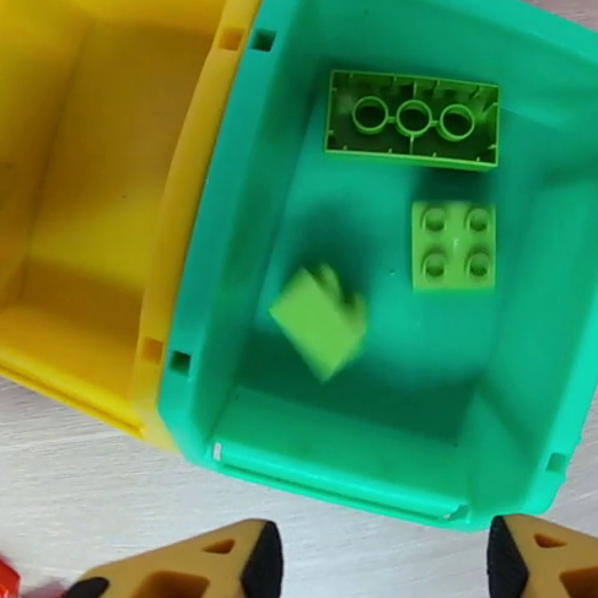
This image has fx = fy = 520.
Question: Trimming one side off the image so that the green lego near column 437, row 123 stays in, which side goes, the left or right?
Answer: Left.

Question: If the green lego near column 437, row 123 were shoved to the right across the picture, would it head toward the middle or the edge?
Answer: The edge.

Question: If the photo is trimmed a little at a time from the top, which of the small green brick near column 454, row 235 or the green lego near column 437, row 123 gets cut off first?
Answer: The green lego.

